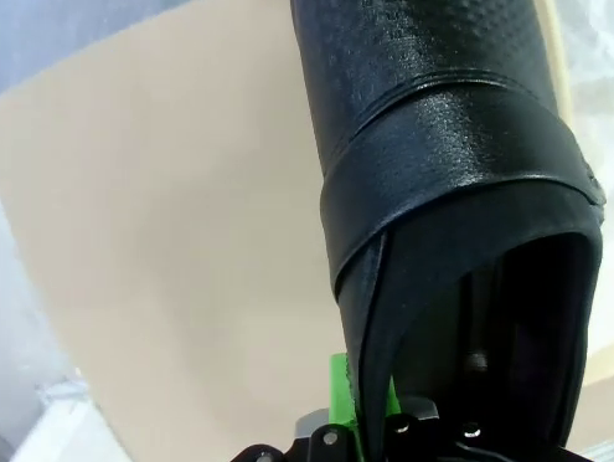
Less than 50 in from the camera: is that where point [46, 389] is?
no
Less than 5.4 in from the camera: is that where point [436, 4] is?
yes
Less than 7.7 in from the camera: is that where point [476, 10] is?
yes
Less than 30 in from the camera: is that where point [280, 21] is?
yes
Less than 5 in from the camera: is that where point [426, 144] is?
yes
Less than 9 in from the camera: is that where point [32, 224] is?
no
